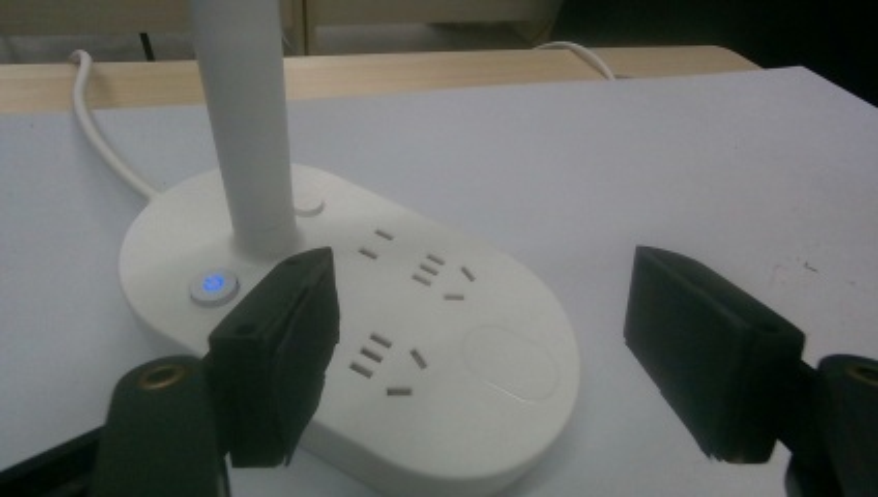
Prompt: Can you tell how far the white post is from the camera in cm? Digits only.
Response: 10.9

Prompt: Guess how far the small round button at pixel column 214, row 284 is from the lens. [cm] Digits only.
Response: 15.4

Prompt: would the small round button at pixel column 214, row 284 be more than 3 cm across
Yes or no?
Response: no

